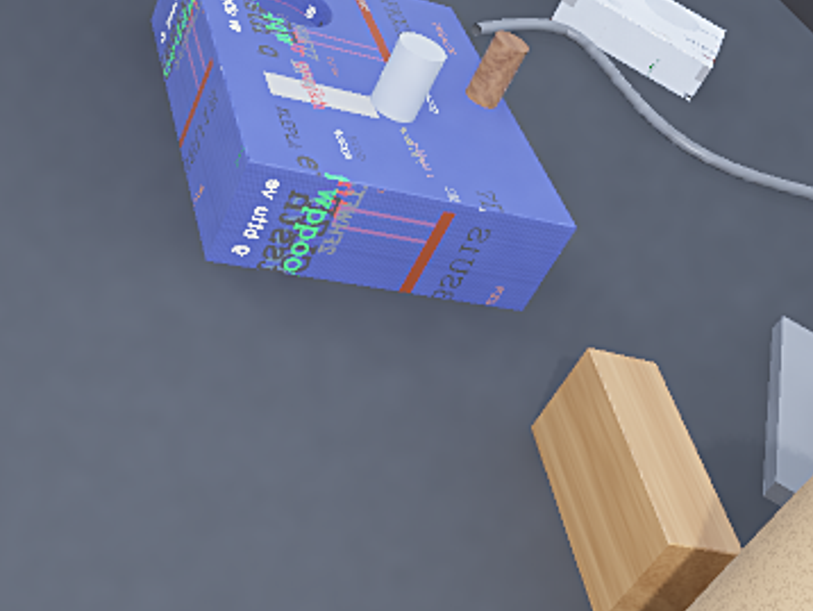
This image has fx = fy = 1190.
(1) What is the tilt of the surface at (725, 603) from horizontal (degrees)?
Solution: 89°.
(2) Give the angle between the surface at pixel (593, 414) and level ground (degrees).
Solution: 90°.
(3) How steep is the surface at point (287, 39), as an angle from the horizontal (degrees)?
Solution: 0°.
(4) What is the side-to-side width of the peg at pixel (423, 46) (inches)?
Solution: 0.7in.
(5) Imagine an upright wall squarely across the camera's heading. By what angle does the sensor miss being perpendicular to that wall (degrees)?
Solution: 56°.
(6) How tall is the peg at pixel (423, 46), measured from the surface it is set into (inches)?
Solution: 1.1in.
